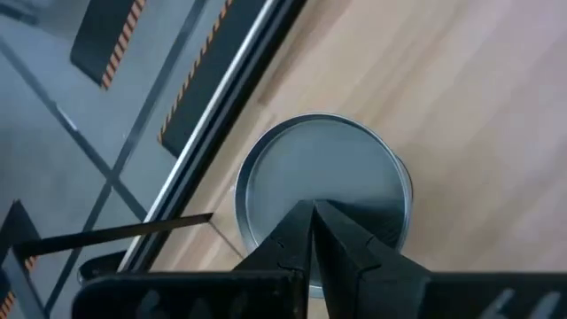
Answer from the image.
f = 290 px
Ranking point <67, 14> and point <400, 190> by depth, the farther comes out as point <67, 14>.
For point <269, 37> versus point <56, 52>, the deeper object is point <56, 52>.
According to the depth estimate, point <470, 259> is 17 cm from the camera.
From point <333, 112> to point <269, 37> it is 11 cm.
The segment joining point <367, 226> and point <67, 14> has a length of 249 cm.
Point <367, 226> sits 10 cm from the camera.
